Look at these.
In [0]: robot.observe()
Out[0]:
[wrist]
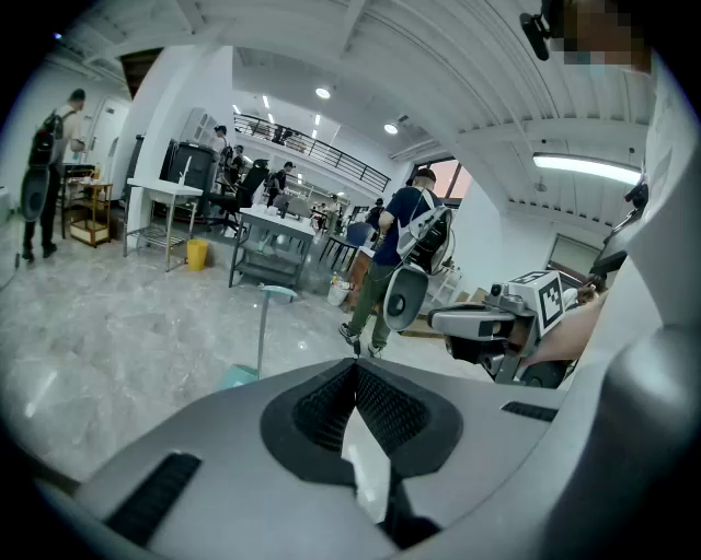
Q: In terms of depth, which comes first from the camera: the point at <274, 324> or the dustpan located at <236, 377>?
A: the dustpan located at <236, 377>
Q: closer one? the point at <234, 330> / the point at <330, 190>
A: the point at <234, 330>
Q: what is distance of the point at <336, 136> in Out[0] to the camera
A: 5.83 m
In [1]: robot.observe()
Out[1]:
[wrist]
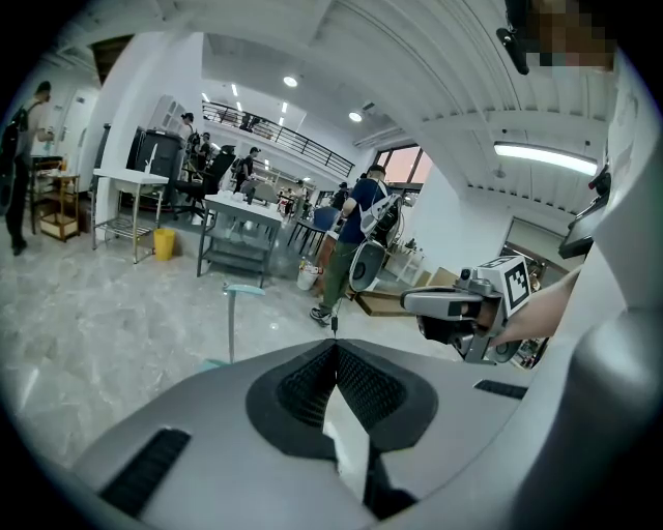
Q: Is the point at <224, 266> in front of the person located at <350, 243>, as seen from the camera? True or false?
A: false
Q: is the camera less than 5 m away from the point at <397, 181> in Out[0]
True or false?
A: false
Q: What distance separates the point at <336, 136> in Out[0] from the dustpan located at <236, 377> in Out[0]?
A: 8.42 m
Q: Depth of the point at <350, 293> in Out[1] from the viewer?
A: 2.18 m
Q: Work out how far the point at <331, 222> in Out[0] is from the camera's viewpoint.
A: 5.10 m
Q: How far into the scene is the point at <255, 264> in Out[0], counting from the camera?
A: 1.73 m
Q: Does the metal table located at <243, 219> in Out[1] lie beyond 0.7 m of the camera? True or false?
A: true
